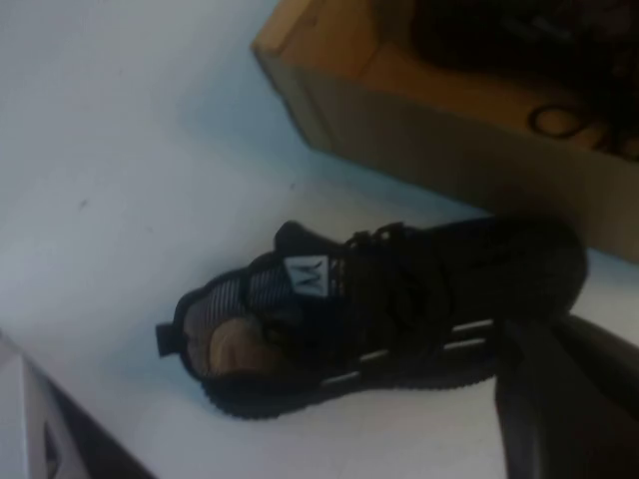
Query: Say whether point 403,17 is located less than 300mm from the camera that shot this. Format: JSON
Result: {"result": false}
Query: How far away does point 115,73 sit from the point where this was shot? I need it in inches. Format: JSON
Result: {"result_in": 23.8}
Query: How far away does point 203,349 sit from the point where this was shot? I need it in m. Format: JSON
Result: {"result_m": 0.402}
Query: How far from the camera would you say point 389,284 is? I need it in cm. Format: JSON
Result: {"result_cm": 36.4}
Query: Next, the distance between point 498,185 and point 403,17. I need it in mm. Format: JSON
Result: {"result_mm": 209}
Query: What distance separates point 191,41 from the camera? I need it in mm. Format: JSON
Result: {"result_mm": 597}
